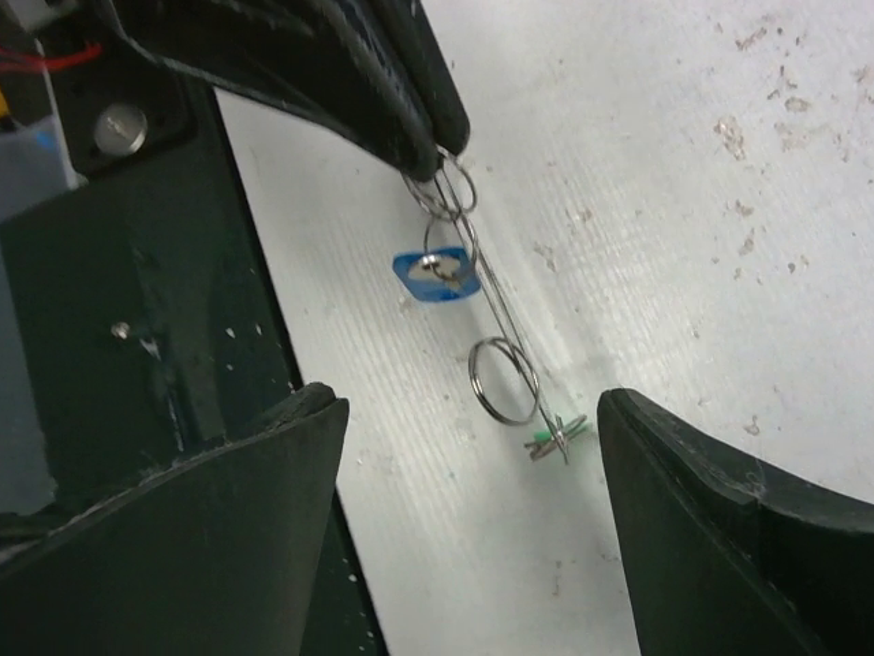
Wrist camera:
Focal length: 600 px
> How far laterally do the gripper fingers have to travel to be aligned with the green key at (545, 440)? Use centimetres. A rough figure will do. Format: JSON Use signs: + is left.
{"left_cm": -3}
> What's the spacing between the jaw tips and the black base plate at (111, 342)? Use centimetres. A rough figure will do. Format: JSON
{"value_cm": 23}
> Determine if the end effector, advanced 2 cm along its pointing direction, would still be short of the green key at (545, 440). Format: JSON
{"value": true}
